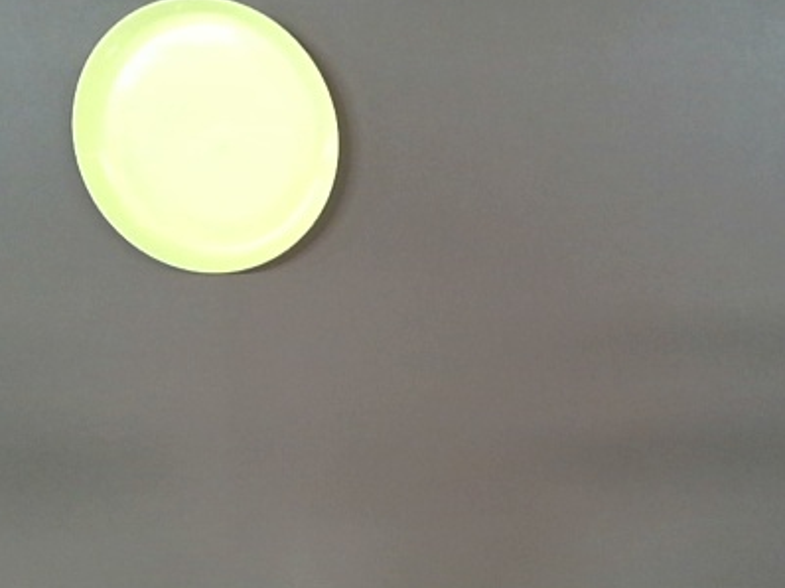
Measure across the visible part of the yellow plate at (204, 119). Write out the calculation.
Actual size ≈ 18.6 cm
Opposite edges: (73, 134), (338, 134)
Size in pixels = 338 − 73 = 265 px
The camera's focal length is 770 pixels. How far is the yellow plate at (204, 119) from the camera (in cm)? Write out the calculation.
Distance = focal length × actual size ÷ size in pixels = 770 × 18.6 ÷ 265 = 54.0 cm
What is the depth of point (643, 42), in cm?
53.3
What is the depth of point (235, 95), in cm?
53.8
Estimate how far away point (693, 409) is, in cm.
61.8
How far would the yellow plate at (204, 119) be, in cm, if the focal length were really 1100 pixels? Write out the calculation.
Distance = focal length × actual size ÷ size in pixels = 1100 × 18.6 ÷ 265 = 77.2 cm
